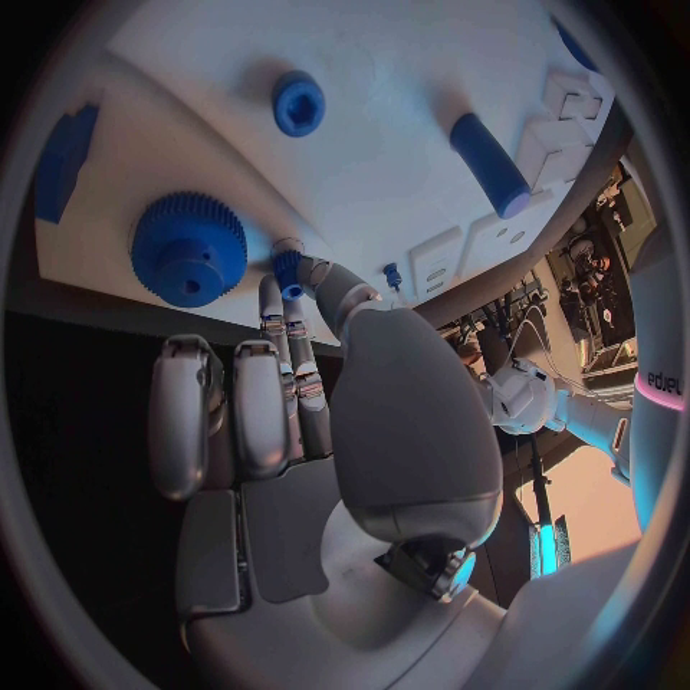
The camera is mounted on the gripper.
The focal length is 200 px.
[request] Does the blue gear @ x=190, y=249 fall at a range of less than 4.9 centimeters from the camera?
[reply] nope
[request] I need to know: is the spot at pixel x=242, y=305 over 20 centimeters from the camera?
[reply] nope
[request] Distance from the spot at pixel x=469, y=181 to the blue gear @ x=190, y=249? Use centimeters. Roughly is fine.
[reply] 17 centimeters or so.
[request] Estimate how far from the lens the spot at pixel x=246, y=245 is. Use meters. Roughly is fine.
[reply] About 0.09 meters.
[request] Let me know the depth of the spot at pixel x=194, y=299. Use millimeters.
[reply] 87 millimeters.
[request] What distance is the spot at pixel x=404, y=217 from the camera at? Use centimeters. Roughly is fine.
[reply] 12 centimeters from the camera.
